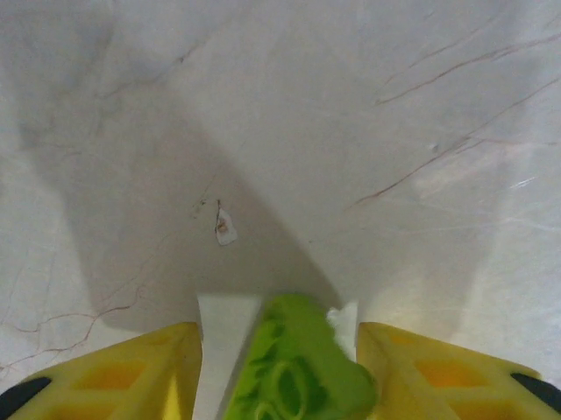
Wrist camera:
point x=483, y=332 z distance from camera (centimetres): 9
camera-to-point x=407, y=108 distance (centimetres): 7
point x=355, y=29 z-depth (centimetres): 6
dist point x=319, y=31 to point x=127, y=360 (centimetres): 8
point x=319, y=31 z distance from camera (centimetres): 7
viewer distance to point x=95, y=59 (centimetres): 7
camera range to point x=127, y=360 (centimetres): 7
